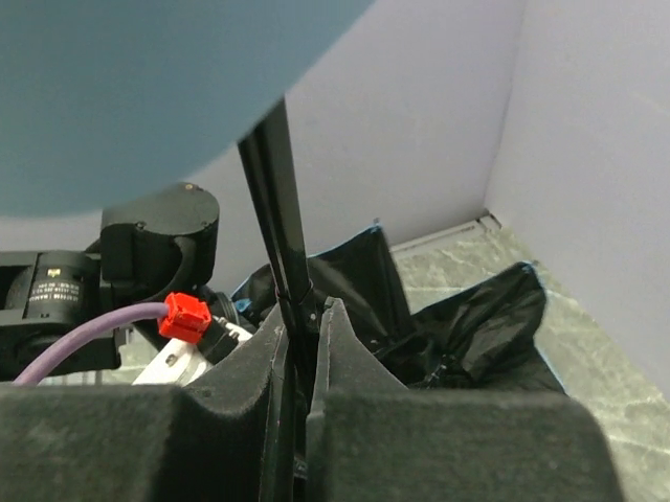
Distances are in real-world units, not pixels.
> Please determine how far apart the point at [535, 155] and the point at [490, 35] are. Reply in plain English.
I get 19.0 cm.
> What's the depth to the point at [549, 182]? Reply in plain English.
About 68.5 cm.
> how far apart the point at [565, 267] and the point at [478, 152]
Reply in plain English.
~23.2 cm
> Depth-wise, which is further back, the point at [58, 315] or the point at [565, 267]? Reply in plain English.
The point at [565, 267] is the farther one.
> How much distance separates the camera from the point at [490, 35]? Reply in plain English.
It's roughly 62.6 cm from the lens.
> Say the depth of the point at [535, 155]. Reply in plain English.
Looks like 69.4 cm.
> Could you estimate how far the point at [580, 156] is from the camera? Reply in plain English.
The depth is 60.9 cm.
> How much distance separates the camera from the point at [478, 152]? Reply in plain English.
I'd say 76.6 cm.
